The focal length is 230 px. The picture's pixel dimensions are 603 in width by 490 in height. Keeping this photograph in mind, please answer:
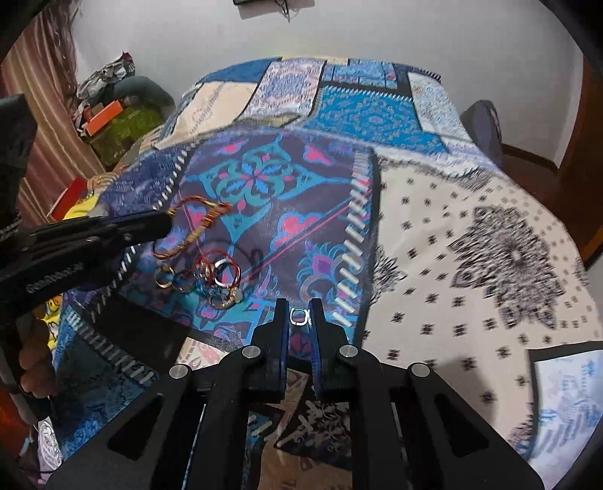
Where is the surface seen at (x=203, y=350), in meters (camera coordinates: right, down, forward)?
(-0.059, 0.066, 0.134)

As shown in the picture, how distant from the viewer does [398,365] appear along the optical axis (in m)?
0.10

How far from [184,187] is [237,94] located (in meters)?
0.45

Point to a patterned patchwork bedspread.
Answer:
(452,226)

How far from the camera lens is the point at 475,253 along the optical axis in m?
0.11

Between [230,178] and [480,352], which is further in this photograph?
[230,178]

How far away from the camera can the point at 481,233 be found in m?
0.12

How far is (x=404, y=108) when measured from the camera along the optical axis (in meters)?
0.41

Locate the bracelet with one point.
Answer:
(209,222)

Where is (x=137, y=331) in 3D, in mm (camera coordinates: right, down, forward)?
(-123, 64, 144)

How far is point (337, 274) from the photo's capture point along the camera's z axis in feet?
0.52

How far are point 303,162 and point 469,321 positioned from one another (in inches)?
7.29

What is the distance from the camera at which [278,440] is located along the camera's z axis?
9.3 centimetres

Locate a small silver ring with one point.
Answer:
[300, 317]

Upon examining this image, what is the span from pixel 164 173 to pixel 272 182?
15.7cm

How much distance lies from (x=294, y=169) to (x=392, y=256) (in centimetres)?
11.4

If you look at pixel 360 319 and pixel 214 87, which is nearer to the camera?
pixel 360 319

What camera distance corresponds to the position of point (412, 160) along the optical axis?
0.22 m

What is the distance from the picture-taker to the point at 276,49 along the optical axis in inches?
37.91

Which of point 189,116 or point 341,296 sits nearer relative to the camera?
point 341,296
